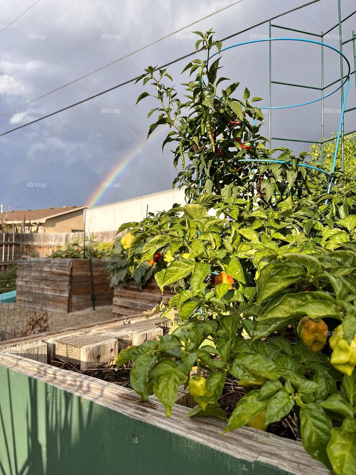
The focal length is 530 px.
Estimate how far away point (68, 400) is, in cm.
91.3
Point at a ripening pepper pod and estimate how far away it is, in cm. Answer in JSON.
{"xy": [199, 391], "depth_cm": 76.3}
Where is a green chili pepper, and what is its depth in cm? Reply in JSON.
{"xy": [210, 132], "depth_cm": 110.8}
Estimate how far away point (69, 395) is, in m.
0.911
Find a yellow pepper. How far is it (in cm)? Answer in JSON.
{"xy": [313, 333], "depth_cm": 75.2}
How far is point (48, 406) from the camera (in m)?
0.951
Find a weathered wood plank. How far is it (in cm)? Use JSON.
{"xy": [31, 351], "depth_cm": 114.9}
